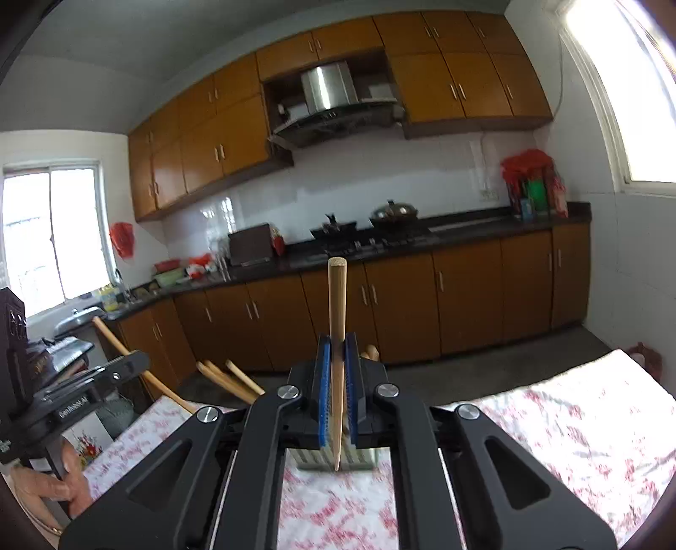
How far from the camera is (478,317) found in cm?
138.3

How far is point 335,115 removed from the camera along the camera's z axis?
4.544ft

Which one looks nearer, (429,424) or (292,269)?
(429,424)

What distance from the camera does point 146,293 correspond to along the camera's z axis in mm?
1973

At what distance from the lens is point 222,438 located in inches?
2.43

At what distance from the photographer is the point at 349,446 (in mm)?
310

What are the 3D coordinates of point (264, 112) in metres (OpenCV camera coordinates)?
(-0.510, -1.133, 1.523)

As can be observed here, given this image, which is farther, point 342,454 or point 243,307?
point 243,307

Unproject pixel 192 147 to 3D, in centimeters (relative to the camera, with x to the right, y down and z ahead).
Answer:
(-117.2, -102.5, 168.2)

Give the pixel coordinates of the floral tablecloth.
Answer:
(571, 423)

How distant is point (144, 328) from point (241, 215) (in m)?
1.254

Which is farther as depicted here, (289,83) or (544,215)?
(289,83)

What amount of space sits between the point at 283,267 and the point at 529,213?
1725 mm

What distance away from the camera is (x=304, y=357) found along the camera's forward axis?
167.3 cm

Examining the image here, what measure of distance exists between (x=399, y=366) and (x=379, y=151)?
5.075 feet

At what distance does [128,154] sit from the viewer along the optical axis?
5.998ft

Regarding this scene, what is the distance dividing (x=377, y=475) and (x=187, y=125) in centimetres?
242.2

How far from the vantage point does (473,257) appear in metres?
1.307
